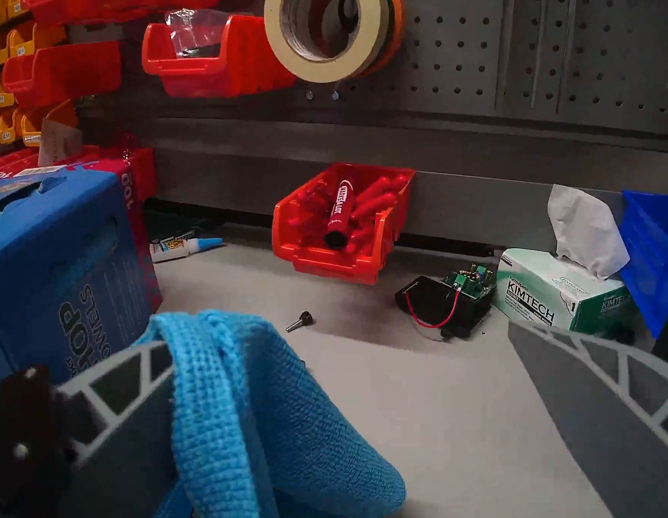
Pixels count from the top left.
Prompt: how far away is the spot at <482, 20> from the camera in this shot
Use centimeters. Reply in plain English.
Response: The spot at <482, 20> has a depth from the camera of 34.6 cm.

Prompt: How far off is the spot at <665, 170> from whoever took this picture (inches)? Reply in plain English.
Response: The range from the camera to the spot at <665, 170> is 13.5 in.

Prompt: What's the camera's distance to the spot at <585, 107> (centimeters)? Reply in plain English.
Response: The spot at <585, 107> lies at roughly 34.0 cm from the camera.

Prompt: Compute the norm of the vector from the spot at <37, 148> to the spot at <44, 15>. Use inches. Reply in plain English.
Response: The Euclidean distance from the spot at <37, 148> to the spot at <44, 15> measures 12.7 in.

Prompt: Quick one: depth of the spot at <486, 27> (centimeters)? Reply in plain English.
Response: The distance from the camera to the spot at <486, 27> is 34.7 cm.

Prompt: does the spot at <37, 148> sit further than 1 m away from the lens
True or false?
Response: False

